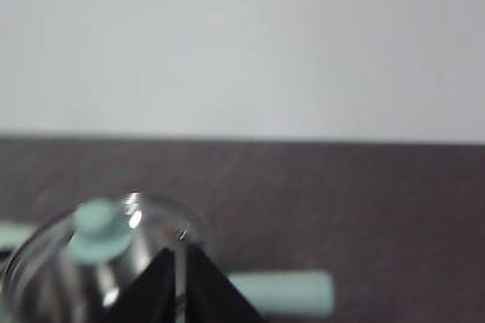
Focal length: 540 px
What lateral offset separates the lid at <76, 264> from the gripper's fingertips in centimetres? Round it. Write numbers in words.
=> left by eight centimetres
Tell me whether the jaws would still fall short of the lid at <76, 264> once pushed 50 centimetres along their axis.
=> no
